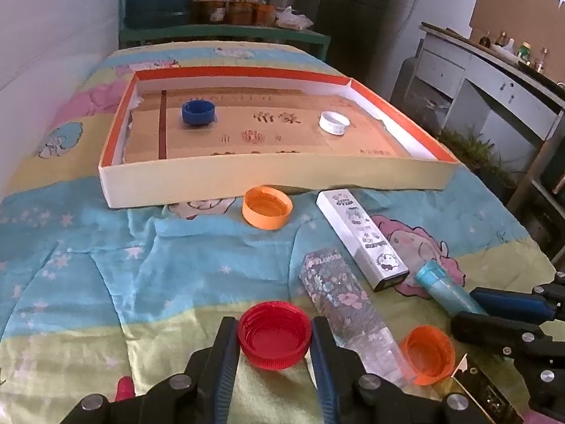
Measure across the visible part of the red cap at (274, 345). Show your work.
Physical size: about 2.9 cm
Edge pixels: (274, 301), (274, 370)
Size in the image = 370 - 301 = 69 px
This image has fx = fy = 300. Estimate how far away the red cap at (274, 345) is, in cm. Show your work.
Depth = focal length * physical size / size in the image = 300 * 2.9 / 69 = 12.6 cm
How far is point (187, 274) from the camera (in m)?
0.146
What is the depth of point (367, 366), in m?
0.114
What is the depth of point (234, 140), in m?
0.237
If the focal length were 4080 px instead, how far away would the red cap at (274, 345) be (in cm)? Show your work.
Depth = focal length * physical size / size in the image = 4080 * 2.9 / 69 = 171.5 cm
